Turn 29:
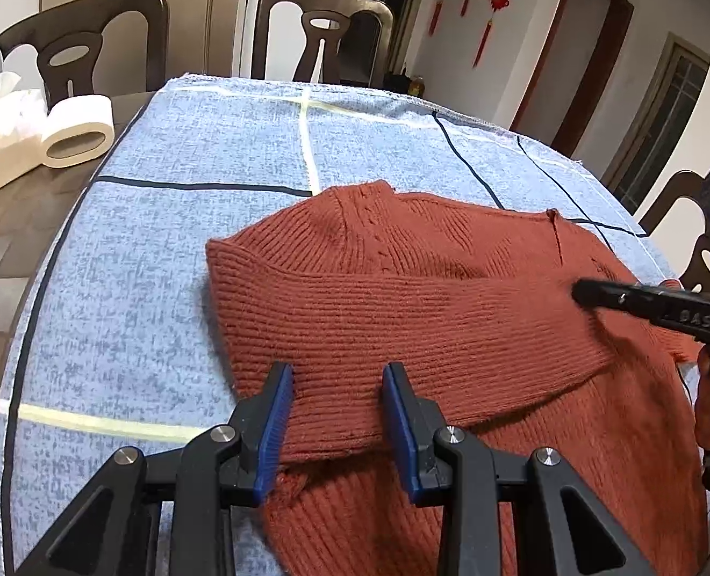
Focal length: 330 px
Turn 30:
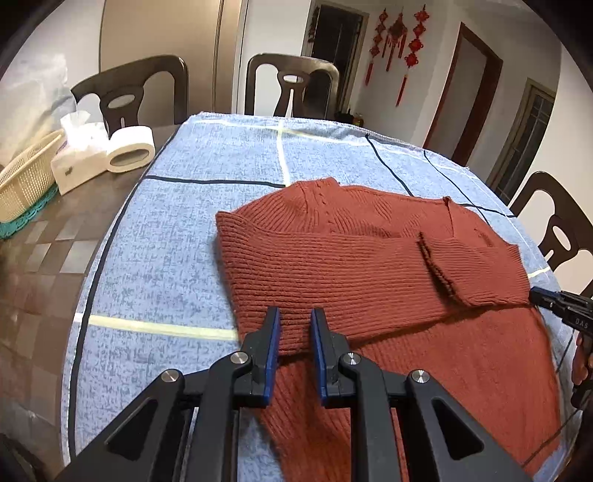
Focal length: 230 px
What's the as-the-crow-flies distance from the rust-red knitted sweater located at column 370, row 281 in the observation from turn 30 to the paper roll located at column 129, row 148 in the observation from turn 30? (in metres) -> 0.335 meters.
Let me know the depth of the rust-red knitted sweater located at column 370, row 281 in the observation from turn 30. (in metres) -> 0.149 meters.
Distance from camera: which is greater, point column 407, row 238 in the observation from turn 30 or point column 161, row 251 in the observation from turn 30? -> Point column 407, row 238 in the observation from turn 30.
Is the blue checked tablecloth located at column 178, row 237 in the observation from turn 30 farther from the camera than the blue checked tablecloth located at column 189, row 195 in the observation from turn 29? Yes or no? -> No.
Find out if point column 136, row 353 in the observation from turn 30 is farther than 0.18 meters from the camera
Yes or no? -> No.
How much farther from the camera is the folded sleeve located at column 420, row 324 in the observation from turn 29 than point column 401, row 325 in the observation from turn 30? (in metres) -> 0.021 meters.
